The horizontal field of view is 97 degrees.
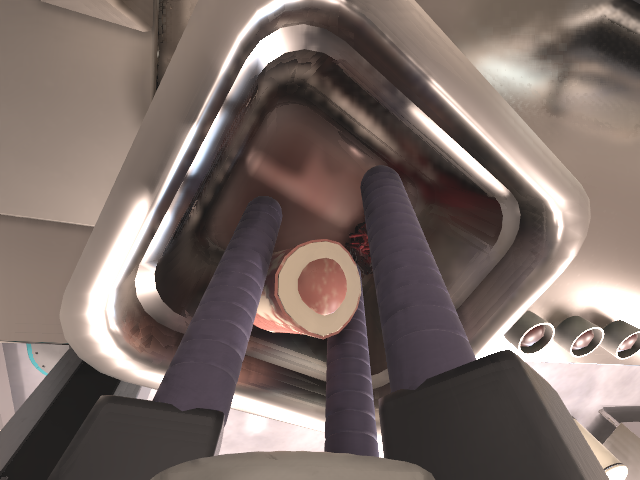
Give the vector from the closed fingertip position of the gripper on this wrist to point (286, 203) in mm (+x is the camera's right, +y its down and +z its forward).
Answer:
(-28, -14, 54)

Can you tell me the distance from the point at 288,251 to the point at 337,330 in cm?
3.5

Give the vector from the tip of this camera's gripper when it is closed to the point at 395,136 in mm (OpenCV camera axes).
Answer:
(34, -42, 5)

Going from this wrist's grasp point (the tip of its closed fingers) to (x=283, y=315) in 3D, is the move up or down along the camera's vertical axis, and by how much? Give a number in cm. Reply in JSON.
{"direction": "down", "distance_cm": 3.6}

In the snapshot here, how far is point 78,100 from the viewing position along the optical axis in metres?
0.148

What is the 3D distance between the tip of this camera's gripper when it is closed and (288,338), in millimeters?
74

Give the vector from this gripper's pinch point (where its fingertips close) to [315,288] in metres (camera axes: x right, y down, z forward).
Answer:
(-0.006, 0.028, -0.036)

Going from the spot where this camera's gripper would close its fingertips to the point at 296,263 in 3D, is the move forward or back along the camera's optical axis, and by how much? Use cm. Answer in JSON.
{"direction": "back", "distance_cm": 3.8}

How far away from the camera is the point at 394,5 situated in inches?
3.12

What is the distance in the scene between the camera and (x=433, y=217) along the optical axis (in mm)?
196

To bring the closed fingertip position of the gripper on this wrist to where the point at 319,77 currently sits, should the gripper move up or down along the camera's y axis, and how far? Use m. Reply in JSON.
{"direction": "up", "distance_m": 0.064}

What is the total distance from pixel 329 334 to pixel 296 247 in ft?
0.113

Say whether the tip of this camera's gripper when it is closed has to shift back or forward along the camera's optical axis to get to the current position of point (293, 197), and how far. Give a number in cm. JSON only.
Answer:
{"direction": "forward", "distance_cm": 5.4}

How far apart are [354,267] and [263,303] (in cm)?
3.9

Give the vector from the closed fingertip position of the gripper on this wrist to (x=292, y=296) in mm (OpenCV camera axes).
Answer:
(-14, 30, -42)

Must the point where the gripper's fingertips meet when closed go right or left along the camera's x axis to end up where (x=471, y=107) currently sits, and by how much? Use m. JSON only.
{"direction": "right", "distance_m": 0.046}

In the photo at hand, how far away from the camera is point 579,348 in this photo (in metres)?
0.303

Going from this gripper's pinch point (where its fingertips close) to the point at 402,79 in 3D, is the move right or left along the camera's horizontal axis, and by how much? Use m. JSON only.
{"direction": "right", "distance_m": 0.023}

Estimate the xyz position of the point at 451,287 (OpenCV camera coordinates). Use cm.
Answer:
(7.4, 2.7, 16.0)

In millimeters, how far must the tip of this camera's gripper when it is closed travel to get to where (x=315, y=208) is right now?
61
